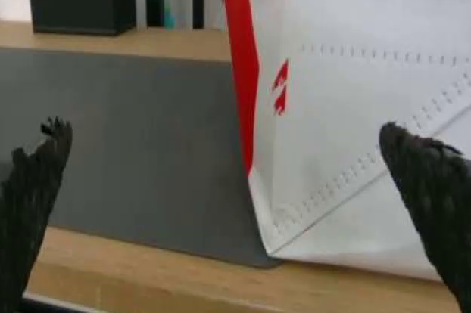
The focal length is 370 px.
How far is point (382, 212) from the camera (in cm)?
22.3
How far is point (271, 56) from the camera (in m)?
0.223
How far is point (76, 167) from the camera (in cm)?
35.0
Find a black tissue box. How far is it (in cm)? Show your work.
Position in the image: (70, 3)
Edge pixels: (30, 3), (135, 3)
Size in pixels = 135 - 30 = 105 px
Actual size: about 22.9 cm
Distance = focal length * actual size / size in pixels = 370 * 22.9 / 105 = 80.7 cm
